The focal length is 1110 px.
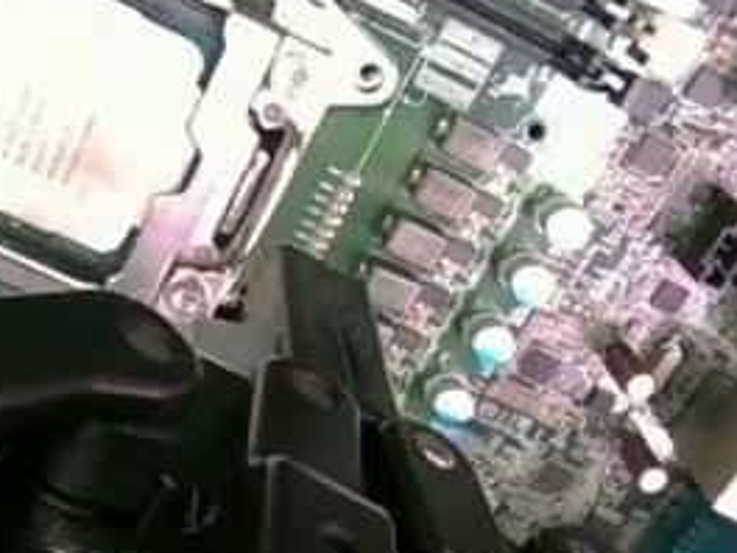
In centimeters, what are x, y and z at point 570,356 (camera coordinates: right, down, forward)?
(4.0, 1.7, 23.1)

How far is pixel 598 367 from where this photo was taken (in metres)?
0.233

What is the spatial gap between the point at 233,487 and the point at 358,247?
11.8cm

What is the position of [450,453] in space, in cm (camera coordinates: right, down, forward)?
(1.0, 2.1, 13.2)

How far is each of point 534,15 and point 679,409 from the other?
0.088 metres

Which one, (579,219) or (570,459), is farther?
(570,459)

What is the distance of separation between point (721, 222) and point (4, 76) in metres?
0.134

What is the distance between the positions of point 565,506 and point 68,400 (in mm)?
165

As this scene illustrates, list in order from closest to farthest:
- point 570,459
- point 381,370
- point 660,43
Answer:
point 381,370, point 660,43, point 570,459

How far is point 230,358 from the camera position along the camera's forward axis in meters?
0.133

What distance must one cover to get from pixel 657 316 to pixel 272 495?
0.493ft

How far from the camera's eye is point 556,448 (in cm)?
23.9

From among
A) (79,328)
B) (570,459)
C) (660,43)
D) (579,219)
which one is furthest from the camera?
(570,459)

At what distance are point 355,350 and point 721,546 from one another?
12.8cm

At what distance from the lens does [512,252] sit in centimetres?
22.1

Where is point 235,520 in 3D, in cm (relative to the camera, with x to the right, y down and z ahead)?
(-1.2, 2.2, 9.7)

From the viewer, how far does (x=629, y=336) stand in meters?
0.231

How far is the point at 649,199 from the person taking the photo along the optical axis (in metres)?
0.220

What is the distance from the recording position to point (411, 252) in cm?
21.3

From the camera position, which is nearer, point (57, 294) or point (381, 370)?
point (57, 294)

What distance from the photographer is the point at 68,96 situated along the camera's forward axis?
19.5 centimetres

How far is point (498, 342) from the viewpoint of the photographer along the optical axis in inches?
8.62

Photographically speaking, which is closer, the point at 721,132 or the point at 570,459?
the point at 721,132
